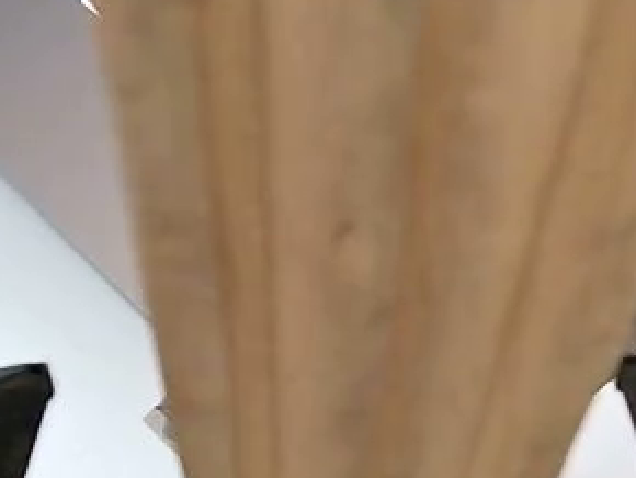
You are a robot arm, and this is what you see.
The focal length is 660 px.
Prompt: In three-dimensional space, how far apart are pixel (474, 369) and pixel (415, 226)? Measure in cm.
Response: around 1.7 centimeters

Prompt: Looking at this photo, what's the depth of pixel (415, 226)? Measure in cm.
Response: around 6.0 centimeters

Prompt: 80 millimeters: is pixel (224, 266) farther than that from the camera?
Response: no

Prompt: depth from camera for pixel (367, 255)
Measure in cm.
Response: around 6.0 centimeters

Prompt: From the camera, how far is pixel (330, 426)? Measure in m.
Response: around 0.067 meters

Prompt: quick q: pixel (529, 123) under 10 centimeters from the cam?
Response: yes

